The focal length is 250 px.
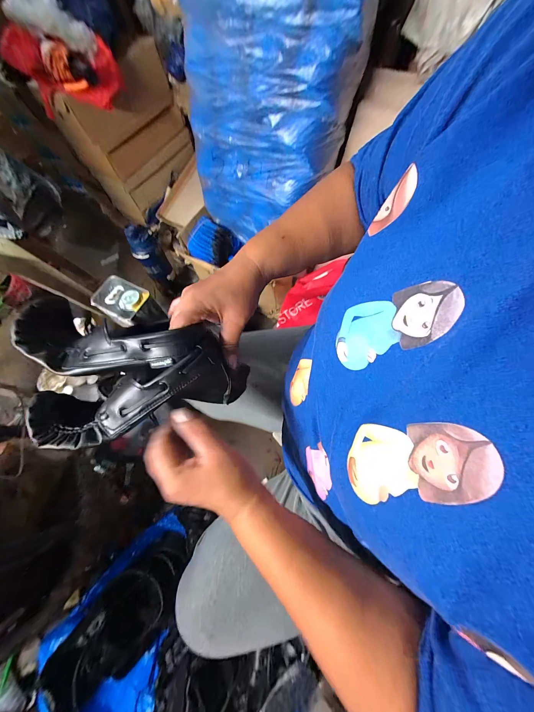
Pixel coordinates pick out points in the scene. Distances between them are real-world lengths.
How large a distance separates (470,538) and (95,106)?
3.440ft

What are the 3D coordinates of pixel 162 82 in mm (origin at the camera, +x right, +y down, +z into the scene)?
(-305, -800, 724)

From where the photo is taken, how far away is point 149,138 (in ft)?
2.600

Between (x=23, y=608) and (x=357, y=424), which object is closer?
(x=357, y=424)

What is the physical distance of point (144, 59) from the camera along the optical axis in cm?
65.1

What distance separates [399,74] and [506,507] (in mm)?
728

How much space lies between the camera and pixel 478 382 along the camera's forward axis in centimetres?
13.3

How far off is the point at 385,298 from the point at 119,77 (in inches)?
36.47

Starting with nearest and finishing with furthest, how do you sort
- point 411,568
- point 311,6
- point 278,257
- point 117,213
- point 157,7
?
point 411,568, point 278,257, point 311,6, point 157,7, point 117,213

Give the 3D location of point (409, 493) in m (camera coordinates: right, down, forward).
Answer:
(0.085, 0.082, 0.148)

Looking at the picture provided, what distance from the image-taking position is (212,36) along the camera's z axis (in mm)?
424

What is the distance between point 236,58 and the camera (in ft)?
1.402

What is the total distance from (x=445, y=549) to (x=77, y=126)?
1062mm

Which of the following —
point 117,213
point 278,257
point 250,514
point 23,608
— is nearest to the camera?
point 250,514

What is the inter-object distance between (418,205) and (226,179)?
0.617 metres

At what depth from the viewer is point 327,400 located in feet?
0.736

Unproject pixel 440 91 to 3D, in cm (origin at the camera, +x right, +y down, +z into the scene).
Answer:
(12.1, -18.5, 17.3)

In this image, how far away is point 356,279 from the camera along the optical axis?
0.207m

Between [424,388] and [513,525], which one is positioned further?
[424,388]

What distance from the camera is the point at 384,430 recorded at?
16.5cm

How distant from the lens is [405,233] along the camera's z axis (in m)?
0.176

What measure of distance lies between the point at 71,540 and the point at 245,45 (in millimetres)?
933
